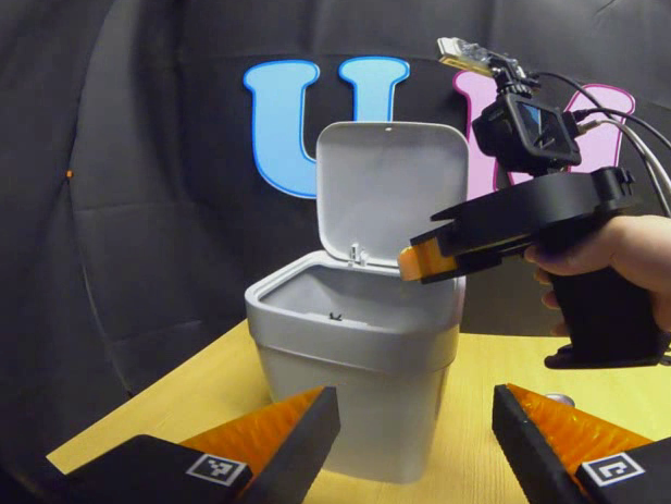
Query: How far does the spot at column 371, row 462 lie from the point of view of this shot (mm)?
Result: about 340 mm
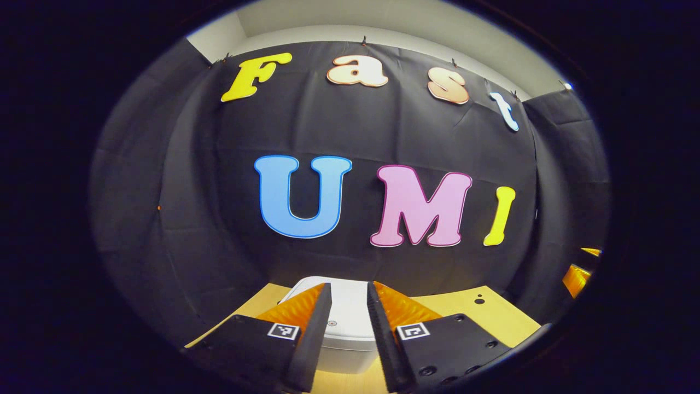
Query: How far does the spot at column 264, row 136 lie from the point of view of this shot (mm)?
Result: about 504 mm
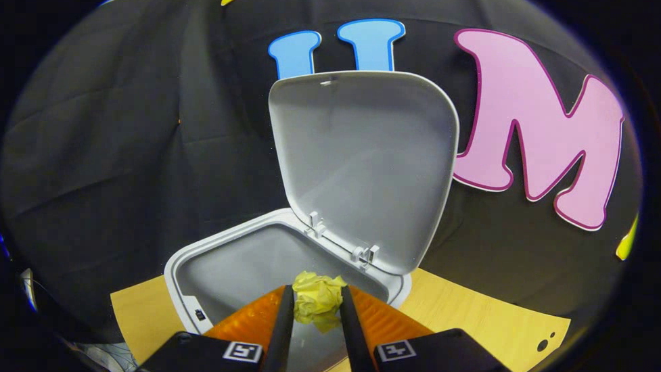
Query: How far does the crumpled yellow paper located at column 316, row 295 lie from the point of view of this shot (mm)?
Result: about 126 mm
